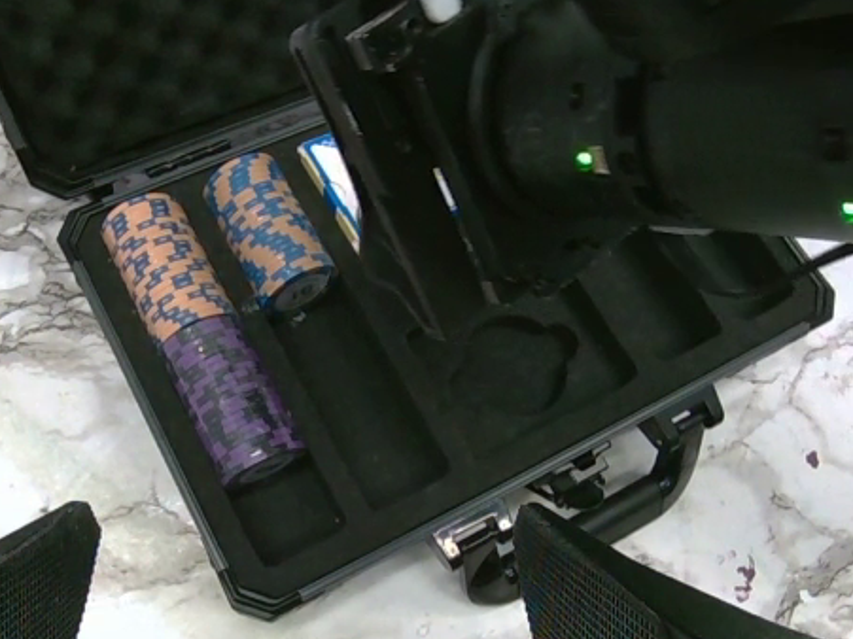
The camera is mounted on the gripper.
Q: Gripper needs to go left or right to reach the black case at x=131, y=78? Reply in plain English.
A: Measured against the claw, the black case at x=131, y=78 lies left.
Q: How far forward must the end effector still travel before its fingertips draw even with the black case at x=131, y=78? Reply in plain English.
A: The black case at x=131, y=78 lies ahead of the gripper tips, along the gripper axis, by 26.9 centimeters.
